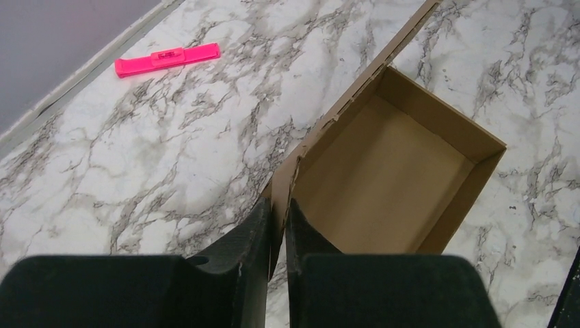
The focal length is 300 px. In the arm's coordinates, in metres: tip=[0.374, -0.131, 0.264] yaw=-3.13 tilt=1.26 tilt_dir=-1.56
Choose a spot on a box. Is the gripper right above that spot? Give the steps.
Box: at (385, 172)
Spot straight below the gripper: (286, 254)
Offset right in the image ≈ 0.137 m
Offset up in the image ≈ 0.110 m
Image right, in the arm's axes = (cos(yaw), sin(yaw)) = (cos(-3.13), sin(-3.13)) = (-1.000, -0.012)
Image up, in the arm's axes = (-sin(yaw), cos(yaw)) = (0.012, -1.000)
Move = offset right * image right + offset up * image up = 0.137 * (-1.000, -0.012) + 0.110 * (0.012, -1.000) = (-0.136, -0.112) m
Goal = tip + move = (0.374, -0.131) + (-0.136, -0.112) = (0.238, -0.243) m
Distance to move = sqrt((-0.136)^2 + (-0.112)^2) = 0.176 m
Lined up (within 0.02 m)? 0.176 >= 0.02, so no
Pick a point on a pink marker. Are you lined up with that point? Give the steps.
Pink marker: at (174, 57)
Spot straight below the gripper: (286, 254)
Offset right in the image ≈ -0.176 m
Offset up in the image ≈ 0.292 m
Image right, in the arm's axes = (cos(yaw), sin(yaw)) = (cos(-3.13), sin(-3.13)) = (-1.000, -0.012)
Image up, in the arm's axes = (-sin(yaw), cos(yaw)) = (0.012, -1.000)
Move = offset right * image right + offset up * image up = -0.176 * (-1.000, -0.012) + 0.292 * (0.012, -1.000) = (0.180, -0.290) m
Goal = tip + move = (0.374, -0.131) + (0.180, -0.290) = (0.554, -0.421) m
Distance to move = sqrt(0.180^2 + (-0.290)^2) = 0.341 m
Lined up (within 0.02 m)? 0.341 >= 0.02, so no
